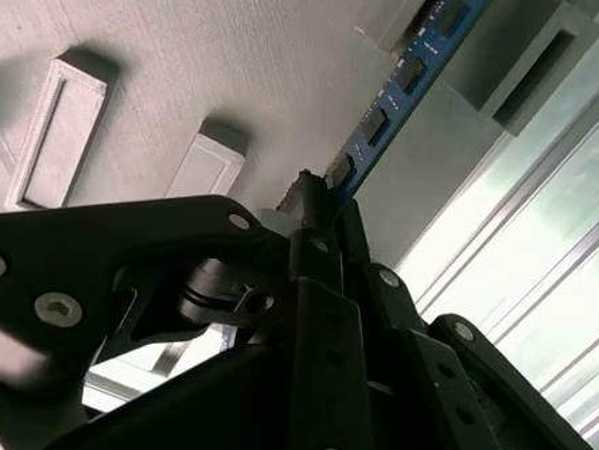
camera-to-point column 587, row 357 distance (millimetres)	242
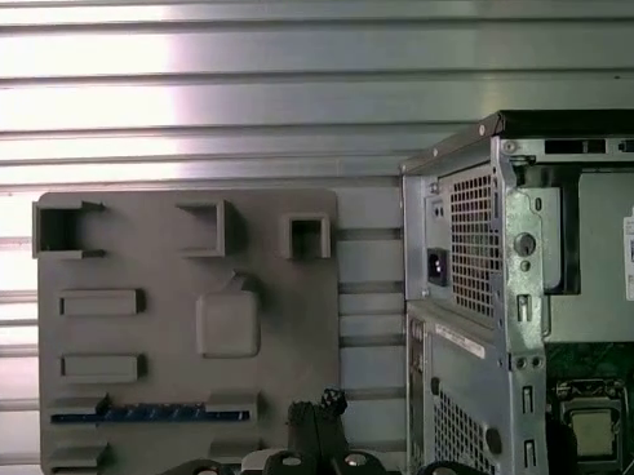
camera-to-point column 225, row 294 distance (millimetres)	236
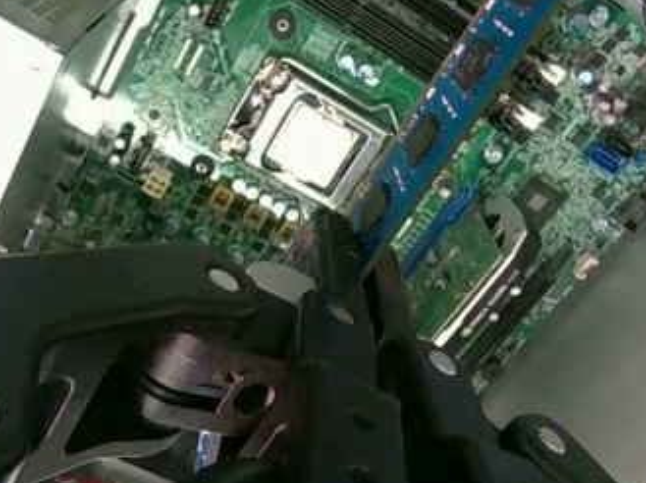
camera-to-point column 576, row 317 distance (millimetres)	395
